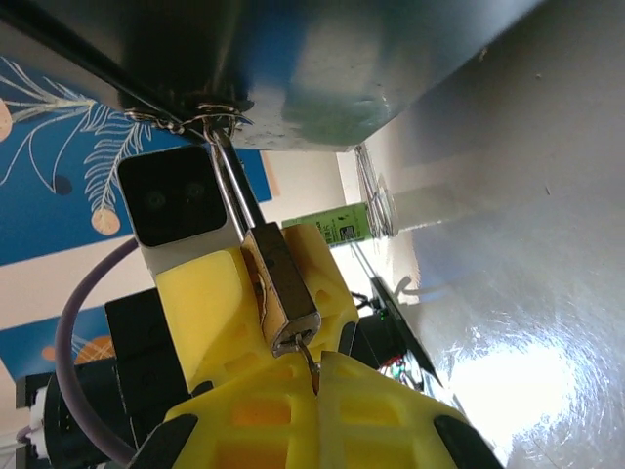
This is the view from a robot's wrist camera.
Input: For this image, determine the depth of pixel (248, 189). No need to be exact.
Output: roughly 10 cm
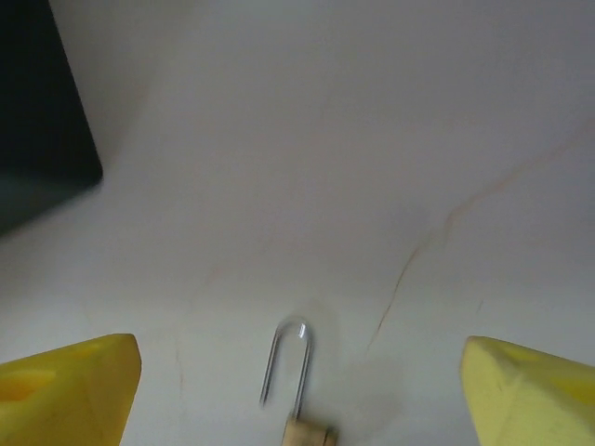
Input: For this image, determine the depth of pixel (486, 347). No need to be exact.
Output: roughly 8 cm
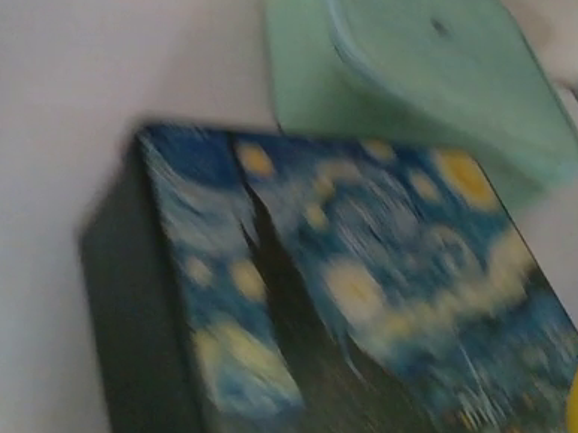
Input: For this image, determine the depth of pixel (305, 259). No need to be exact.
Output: roughly 25 cm
